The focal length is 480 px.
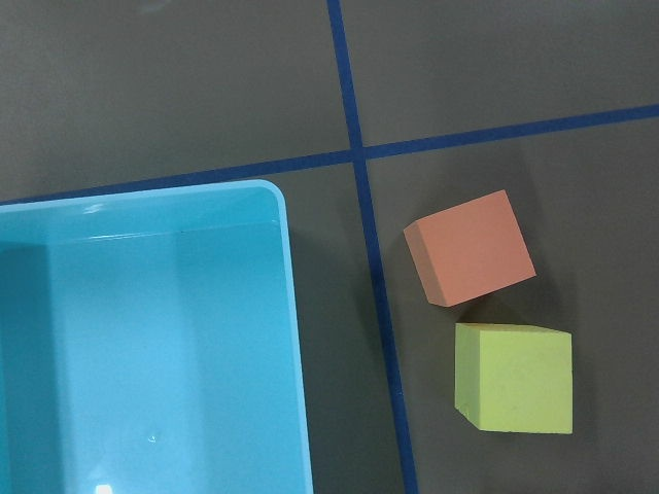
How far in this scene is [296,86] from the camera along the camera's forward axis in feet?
1.238

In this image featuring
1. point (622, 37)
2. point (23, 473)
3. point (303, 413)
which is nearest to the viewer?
point (303, 413)

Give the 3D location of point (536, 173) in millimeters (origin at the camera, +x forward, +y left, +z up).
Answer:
(375, -163, 59)

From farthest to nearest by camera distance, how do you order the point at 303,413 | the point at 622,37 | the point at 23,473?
the point at 622,37
the point at 23,473
the point at 303,413

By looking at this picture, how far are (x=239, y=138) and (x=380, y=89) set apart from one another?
118 millimetres

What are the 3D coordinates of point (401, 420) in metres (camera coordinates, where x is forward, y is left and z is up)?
(0.363, -0.054, -0.130)

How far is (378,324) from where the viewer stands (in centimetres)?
36.7

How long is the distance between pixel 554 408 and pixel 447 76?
0.837ft

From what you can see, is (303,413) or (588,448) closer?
(303,413)

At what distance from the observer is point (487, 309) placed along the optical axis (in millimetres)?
368

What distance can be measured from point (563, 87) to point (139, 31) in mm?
340

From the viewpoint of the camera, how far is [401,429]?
1.189 feet

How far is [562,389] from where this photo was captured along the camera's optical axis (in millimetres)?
308

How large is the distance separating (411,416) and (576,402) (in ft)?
0.416

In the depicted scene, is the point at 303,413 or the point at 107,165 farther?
the point at 107,165

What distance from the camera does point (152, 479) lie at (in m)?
0.356

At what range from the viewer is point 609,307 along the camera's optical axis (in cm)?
36.9

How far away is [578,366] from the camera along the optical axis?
14.42 inches

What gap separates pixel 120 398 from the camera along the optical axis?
0.359m

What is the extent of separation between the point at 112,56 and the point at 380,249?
0.857 ft

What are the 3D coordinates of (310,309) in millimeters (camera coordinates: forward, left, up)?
(367, 15, -46)

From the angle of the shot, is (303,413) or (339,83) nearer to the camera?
(303,413)

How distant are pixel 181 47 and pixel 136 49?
36mm
